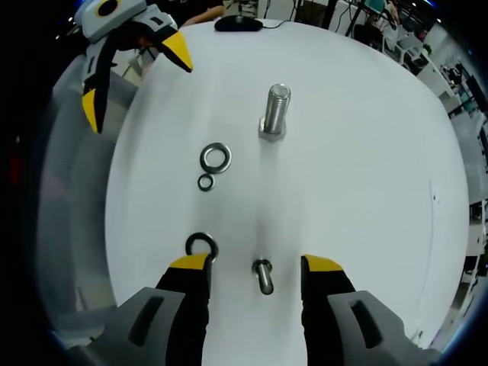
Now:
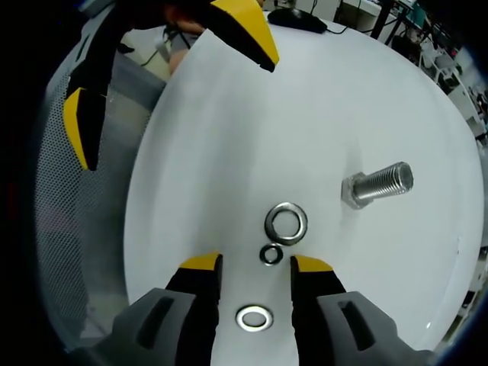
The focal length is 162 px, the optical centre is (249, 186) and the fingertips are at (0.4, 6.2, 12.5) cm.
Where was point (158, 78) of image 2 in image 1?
[133, 84]
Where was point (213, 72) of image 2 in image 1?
[171, 73]
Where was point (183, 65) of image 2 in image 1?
[151, 71]
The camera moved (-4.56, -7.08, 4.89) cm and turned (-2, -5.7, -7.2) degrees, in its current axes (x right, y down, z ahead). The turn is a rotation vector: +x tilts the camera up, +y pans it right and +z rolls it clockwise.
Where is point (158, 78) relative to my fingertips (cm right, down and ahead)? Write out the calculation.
In image 1: (133, 84)
Lens distortion: too large to triangulate
Depth by eye ≈ 15.8 cm
Right of the camera ≈ -12.4 cm
Down from the camera ≈ -14.8 cm
From the fingertips = (right, down, depth) − fingertips = (-12.4, -14.8, 15.8) − (0.4, 6.2, 12.5) = (-12.8, -21.0, 3.3) cm
Would closing now pinch that exact spot? no
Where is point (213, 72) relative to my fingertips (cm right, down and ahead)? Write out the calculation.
In image 1: (171, 73)
Lens distortion: too large to triangulate
Depth by eye ≈ 16.4 cm
Right of the camera ≈ -4.5 cm
Down from the camera ≈ -14.5 cm
From the fingertips = (right, down, depth) − fingertips = (-4.5, -14.5, 16.4) − (0.4, 6.2, 12.5) = (-4.9, -20.7, 3.9) cm
Would closing now pinch that exact spot? no
